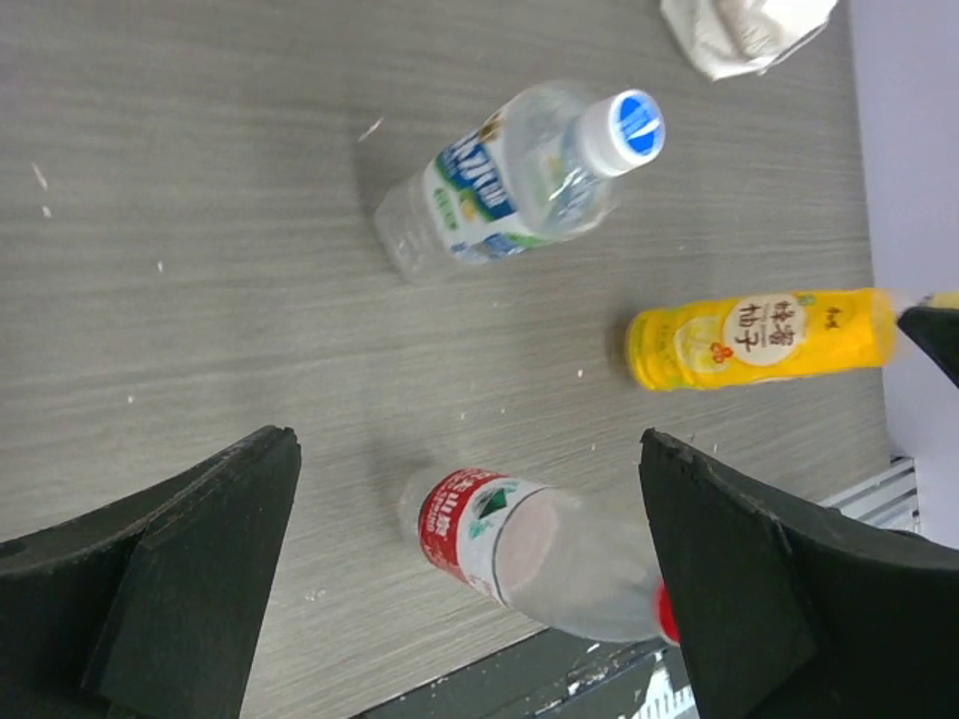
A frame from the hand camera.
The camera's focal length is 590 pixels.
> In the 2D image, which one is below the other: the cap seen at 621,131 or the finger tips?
the finger tips
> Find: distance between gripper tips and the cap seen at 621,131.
149 millimeters
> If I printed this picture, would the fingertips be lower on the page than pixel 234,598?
no
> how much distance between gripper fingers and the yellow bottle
319 millimeters
